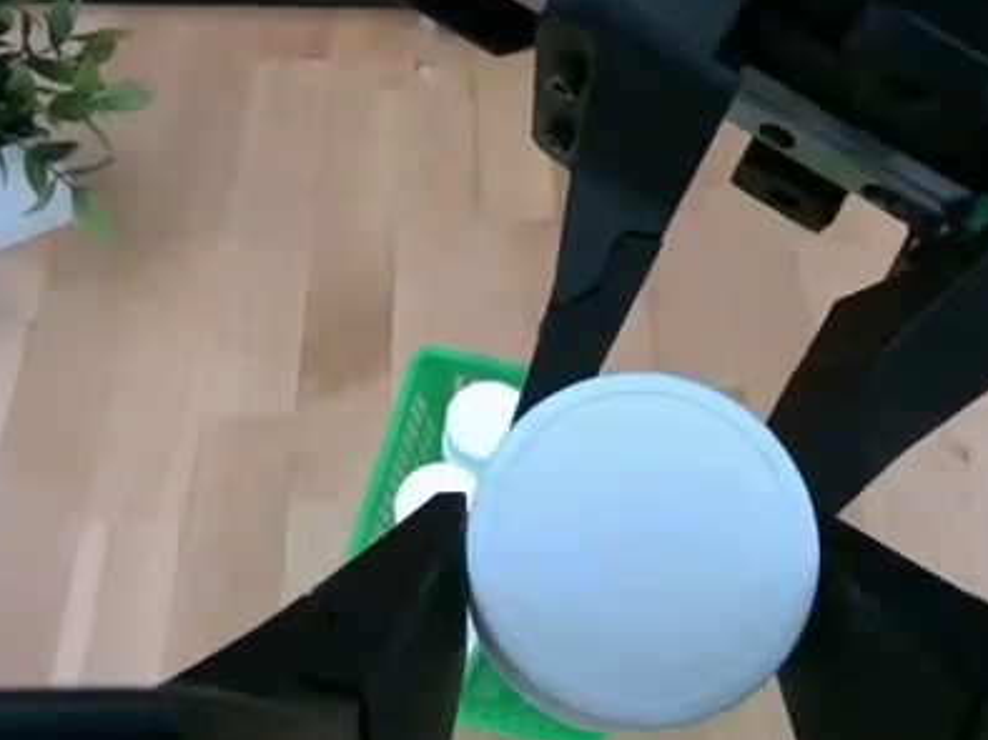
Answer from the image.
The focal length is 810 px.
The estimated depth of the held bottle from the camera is 7.9 cm.
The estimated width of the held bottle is 3.7 cm.
